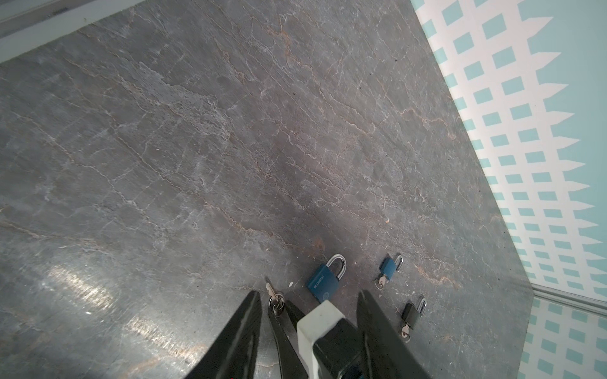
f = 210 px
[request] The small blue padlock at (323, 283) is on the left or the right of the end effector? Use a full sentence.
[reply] To reach the small blue padlock at (323, 283), the hand has to go right.
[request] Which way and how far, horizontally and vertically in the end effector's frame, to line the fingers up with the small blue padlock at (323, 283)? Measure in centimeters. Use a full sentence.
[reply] The alignment correction needed for the small blue padlock at (323, 283) in the gripper's frame is 2.3 cm to the right and 14.1 cm down.
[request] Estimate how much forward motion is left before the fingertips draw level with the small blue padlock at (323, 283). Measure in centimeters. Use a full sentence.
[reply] The fingertips would draw level with the small blue padlock at (323, 283) after a forward move of 12.6 cm.
